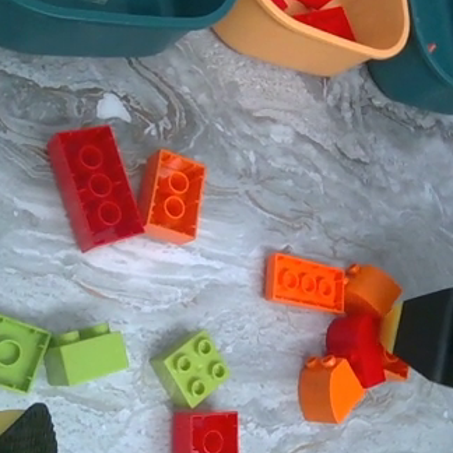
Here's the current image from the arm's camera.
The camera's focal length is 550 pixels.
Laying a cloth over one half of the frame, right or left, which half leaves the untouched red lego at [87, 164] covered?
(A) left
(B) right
(A) left
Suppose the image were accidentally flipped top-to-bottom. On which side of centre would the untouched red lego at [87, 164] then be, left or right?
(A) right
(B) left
(B) left
